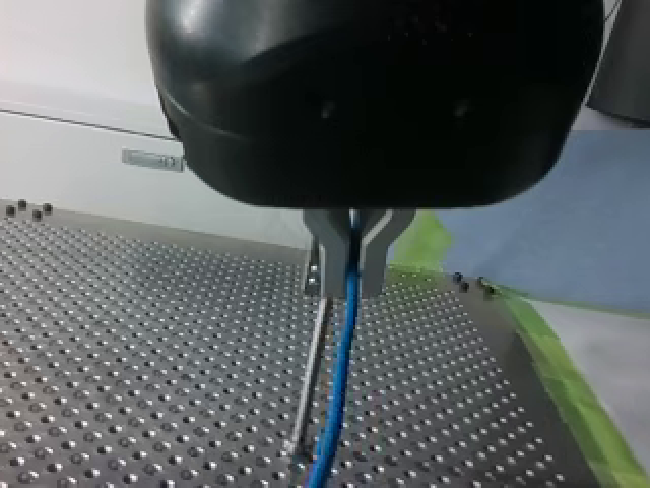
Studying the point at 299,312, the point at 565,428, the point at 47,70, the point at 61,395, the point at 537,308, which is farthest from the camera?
the point at 47,70

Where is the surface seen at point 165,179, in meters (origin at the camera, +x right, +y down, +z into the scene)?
(-0.309, -0.124, 1.191)

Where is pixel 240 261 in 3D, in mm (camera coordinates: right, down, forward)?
(-94, 19, 687)

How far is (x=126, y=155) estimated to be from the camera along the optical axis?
117.9 cm

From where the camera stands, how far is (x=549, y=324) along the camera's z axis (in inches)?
26.77

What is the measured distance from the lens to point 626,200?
1.06 metres

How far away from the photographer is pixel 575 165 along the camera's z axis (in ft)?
3.72

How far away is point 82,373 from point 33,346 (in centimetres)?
5.2

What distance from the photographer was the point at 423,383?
496 millimetres

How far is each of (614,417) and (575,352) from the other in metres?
0.12

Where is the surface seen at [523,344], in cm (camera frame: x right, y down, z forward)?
(19.4, 9.9, 61.0)

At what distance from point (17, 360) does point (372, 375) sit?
10.30 inches

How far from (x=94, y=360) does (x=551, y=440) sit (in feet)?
1.09

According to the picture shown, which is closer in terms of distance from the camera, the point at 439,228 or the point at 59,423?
the point at 59,423

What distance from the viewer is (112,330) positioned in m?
0.48

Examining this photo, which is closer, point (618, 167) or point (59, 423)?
point (59, 423)

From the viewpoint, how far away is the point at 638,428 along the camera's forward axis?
1.628 feet

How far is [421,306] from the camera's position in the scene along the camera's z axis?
659 millimetres

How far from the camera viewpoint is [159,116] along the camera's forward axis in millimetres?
1274

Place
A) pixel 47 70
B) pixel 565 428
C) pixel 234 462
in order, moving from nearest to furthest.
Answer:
1. pixel 234 462
2. pixel 565 428
3. pixel 47 70

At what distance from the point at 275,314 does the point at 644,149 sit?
89.4cm

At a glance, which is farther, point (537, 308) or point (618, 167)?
point (618, 167)

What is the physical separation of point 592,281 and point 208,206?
27.35 inches
